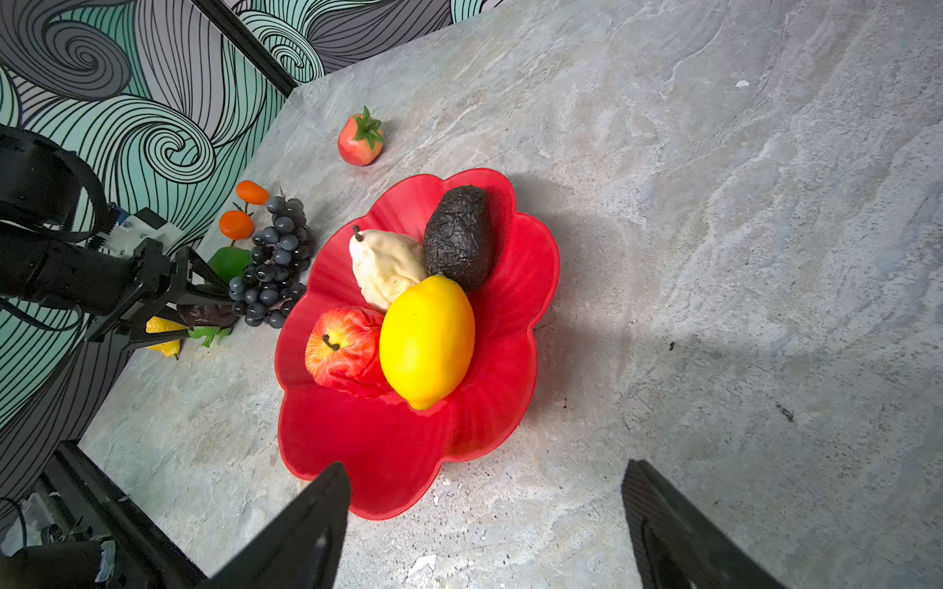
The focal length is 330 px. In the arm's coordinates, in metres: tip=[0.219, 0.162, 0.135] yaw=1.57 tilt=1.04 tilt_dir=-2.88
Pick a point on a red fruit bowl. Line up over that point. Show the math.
Red fruit bowl: pixel (382, 459)
Spot straight below the gripper: (570, 489)
Gap right in the image ≈ -0.123 m
Gap up in the image ≈ 0.016 m
Image right, in the arm's axes = (cos(yaw), sin(yaw)) = (cos(1.57), sin(1.57)) = (0.001, 1.000)
Image up, in the arm's axes = (-sin(yaw), cos(yaw)) = (-1.000, 0.001)
Move = gap right × image right + gap up × image up = -0.123 × (0.001, 1.000) + 0.016 × (-1.000, 0.001) = (-0.016, -0.123) m
Target = tip + move = (0.219, 0.162) + (-0.016, -0.123) = (0.203, 0.039) m
Length of the move = √((-0.016)² + (-0.123)²) = 0.124 m
Lined up before the move (within 0.02 m)? 0.124 ≥ 0.02, so no
